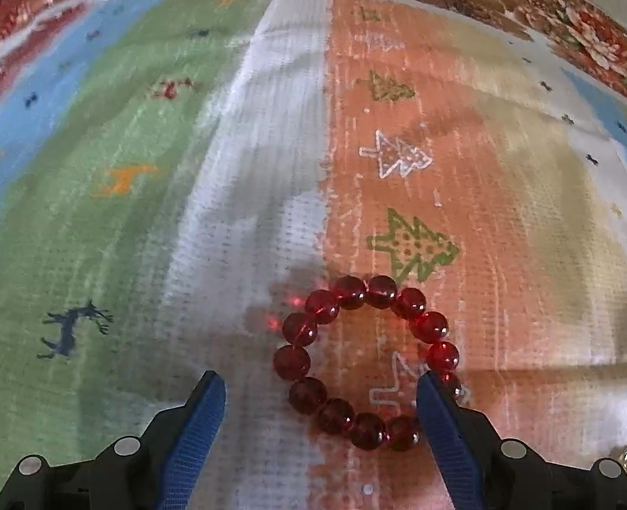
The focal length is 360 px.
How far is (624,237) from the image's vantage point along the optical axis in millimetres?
192

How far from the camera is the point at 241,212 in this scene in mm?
159

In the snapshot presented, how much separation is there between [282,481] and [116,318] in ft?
0.287

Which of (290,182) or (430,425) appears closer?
(430,425)

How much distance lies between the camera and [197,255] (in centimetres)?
14.4

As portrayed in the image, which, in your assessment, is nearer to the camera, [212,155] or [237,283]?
[237,283]

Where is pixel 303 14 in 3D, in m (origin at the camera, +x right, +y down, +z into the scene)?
(-0.011, -0.226, 0.282)

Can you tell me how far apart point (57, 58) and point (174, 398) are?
12.89 inches

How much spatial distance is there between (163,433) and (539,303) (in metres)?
0.172

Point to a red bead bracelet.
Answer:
(365, 362)

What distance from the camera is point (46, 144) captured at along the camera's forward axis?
0.566ft

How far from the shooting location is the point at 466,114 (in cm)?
23.0

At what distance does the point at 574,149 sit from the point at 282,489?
0.319m

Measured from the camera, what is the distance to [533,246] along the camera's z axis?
17.3cm

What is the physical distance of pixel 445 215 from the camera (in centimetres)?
17.6

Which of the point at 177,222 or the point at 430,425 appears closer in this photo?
the point at 430,425

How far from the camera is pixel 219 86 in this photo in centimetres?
21.0

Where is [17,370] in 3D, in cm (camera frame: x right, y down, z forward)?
(-12.4, 4.4, 10.5)
